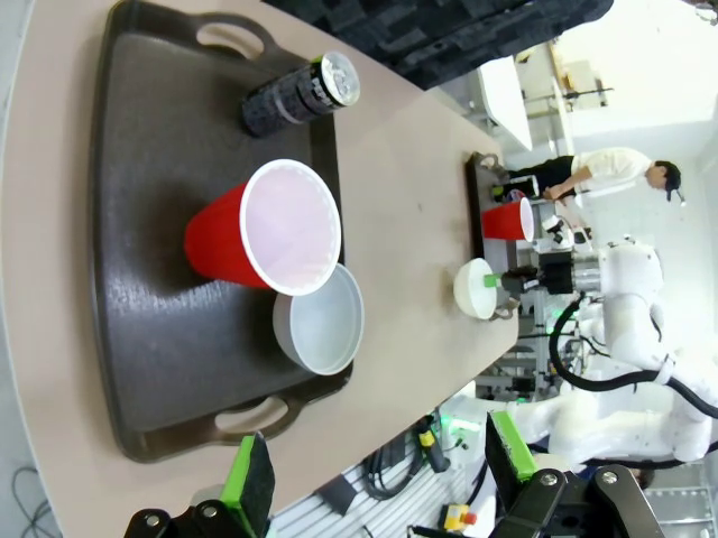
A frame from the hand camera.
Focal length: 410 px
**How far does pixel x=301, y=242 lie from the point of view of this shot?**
334 mm

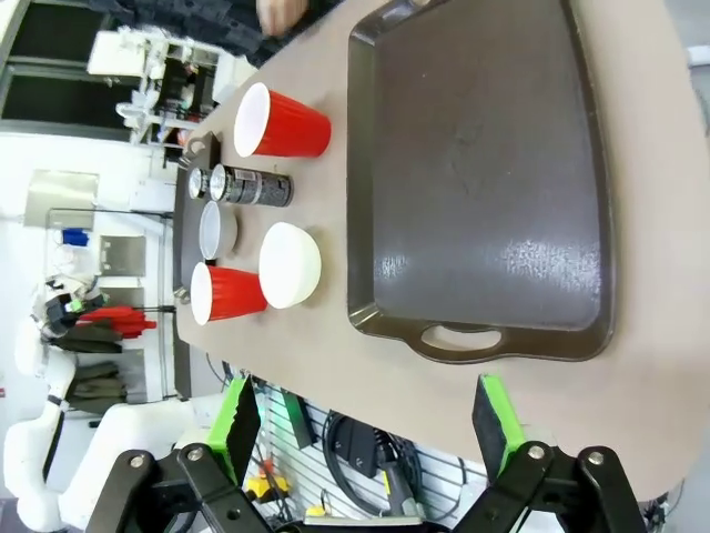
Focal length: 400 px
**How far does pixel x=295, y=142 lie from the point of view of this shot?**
495 mm

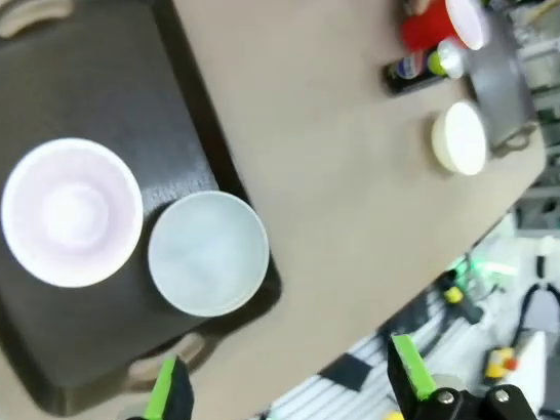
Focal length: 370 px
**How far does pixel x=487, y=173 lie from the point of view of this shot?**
621 mm

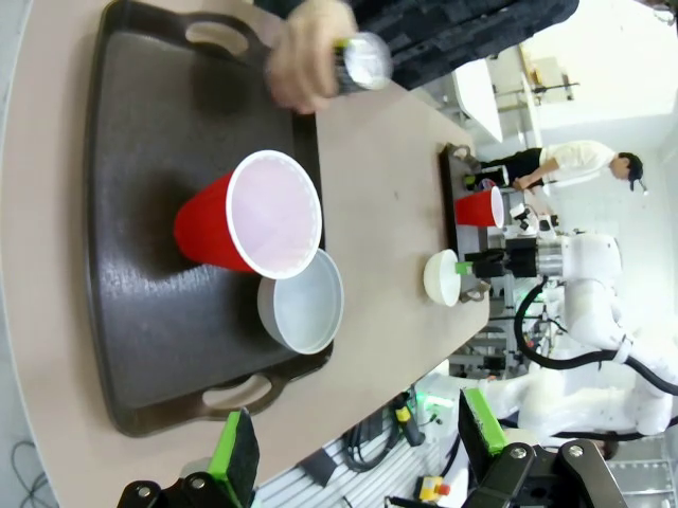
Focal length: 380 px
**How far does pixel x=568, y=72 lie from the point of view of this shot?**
3384 mm

